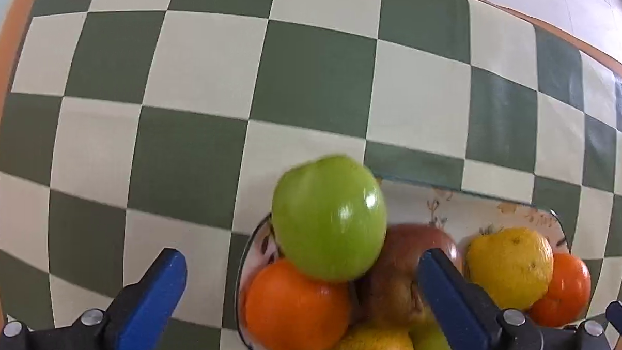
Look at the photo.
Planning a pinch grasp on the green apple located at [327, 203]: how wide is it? 5.3 centimetres.
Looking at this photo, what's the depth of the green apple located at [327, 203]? 13.4 centimetres.
